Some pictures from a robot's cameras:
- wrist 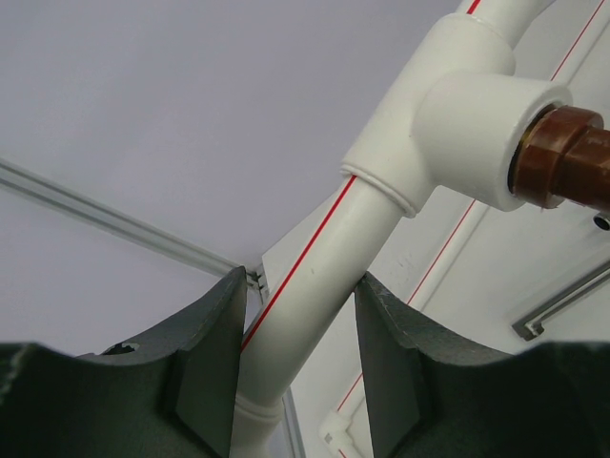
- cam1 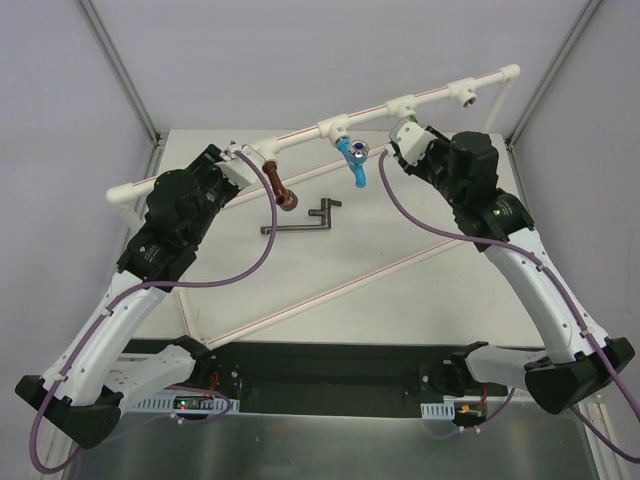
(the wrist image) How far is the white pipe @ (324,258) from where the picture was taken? 0.13 m from the camera.
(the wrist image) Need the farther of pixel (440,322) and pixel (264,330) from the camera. Pixel (440,322) lies farther out.
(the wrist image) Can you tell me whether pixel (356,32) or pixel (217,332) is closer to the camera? Pixel (217,332), it seems.
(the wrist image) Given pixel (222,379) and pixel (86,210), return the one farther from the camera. It would be pixel (86,210).
